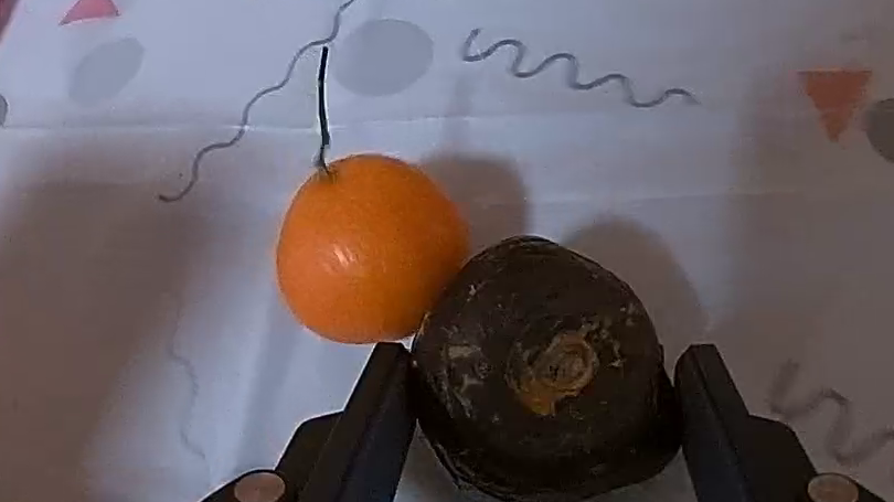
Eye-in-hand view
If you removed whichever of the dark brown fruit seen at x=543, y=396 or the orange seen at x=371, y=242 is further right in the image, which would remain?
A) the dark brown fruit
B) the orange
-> B
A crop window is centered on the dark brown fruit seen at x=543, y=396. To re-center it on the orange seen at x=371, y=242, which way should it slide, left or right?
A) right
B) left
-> B
